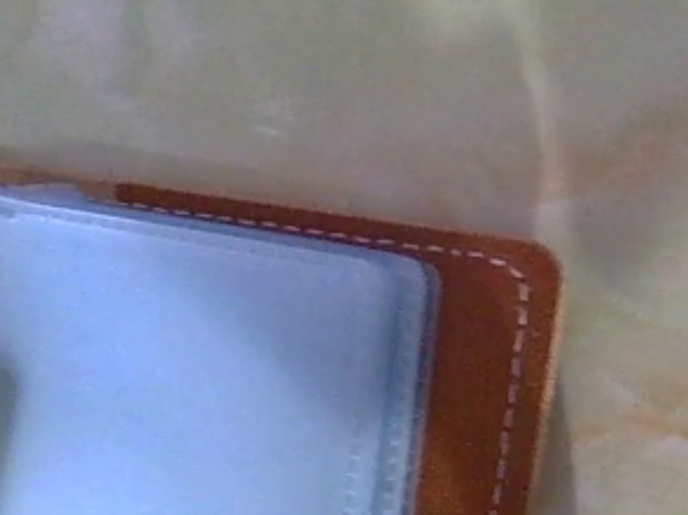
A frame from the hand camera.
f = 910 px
Query: What distance separates the surface at x=239, y=499 from the surface at x=325, y=308?
A: 0.6 cm B: 2.6 cm C: 5.3 cm D: 1.2 cm
Result: B
Query: Find the depth of the surface at x=675, y=357.
A: 21.4 cm B: 2.1 cm C: 4.6 cm D: 9.9 cm
Result: D
Query: Distance of the surface at x=325, y=308 from the lens?
A: 10.3 cm B: 6.4 cm C: 4.0 cm
Result: A
Query: Work out how far the surface at x=106, y=175 is from the camera's viewpoint.
A: 12.3 cm B: 20.3 cm
Result: A
Query: From this vantage point, how far off is the surface at x=239, y=499?
A: 19.1 cm B: 10.8 cm C: 6.1 cm
Result: B
Query: Find the depth of the surface at x=476, y=159.
A: 10.5 cm B: 6.6 cm
Result: A
Query: Say whether the surface at x=493, y=243 is located less than 7.1 cm from the camera that shot this.
A: No B: Yes
Result: A
